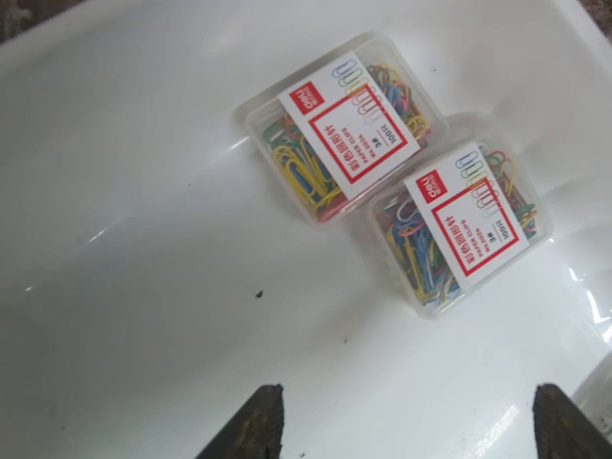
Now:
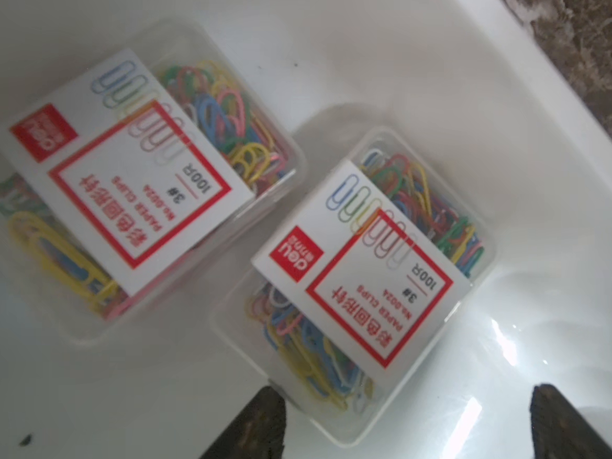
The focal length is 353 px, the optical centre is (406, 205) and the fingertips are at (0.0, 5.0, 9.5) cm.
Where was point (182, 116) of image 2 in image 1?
[381, 95]
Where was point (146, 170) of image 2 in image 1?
[360, 125]
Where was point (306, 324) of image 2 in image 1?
[419, 234]
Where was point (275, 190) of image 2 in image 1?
[421, 151]
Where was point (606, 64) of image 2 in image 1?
out of view
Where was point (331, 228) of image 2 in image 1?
[455, 178]
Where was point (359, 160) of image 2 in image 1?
[478, 144]
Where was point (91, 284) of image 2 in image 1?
[314, 196]
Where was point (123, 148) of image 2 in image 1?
[348, 111]
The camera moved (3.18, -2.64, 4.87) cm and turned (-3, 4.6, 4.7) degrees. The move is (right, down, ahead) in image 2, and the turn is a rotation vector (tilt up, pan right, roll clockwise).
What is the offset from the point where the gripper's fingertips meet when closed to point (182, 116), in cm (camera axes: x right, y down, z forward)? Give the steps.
Match in image 1: (381, 95)
Lens distortion: small
Corrected for the turn = (381, 95) rotated by (3, -4.6, -4.7) degrees = (342, 77)
Disparity in x = 342 - 182 = 160 px
Pixels from centre = 342 - 406 = -64 px
Depth = (focal length × move right - pixels from centre × move ahead) / disparity = (353 × 3.18 - (-64) × 4.87) / 160 = (1122.54 - (-311.68)) / 160 = 1434.22 / 160 = 9.0 cm
Right of the camera ≈ -5.7 cm
Down from the camera ≈ -2.1 cm
From the fingertips = (right, down, depth) - fingertips = (-5.7, -2.1, 9.0) - (0.0, 5.0, 9.5) = (-5.7, -7.1, -0.5) cm
Between the fingers? no
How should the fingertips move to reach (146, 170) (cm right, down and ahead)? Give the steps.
Match in image 1: (360, 125)
Lens distortion: small
Corrected for the turn = (360, 125) rotated by (3, -4.6, -4.7) degrees = (323, 109)
Disparity in x = 323 - 146 = 177 px
Pixels from centre = 323 - 406 = -83 px
Depth = (focal length × move right - pixels from centre × move ahead) / disparity = (353 × 3.18 - (-83) × 4.87) / 177 = (1122.54 - (-404.21)) / 177 = 1526.75 / 177 = 8.6 cm
Right of the camera = (x - centre x) × depth / focal length = (146 - 406) × 8.6 / 353 = -6.3 cm
Down from the camera = (y - centre y) × depth / focal length = (170 - 205) × 8.6 / 353 = -0.9 cm
From the fingertips = (right, down, depth) - fingertips = (-6.3, -0.9, 8.6) - (0.0, 5.0, 9.5) = (-6.3, -5.9, -0.9) cm
Between the fingers? no
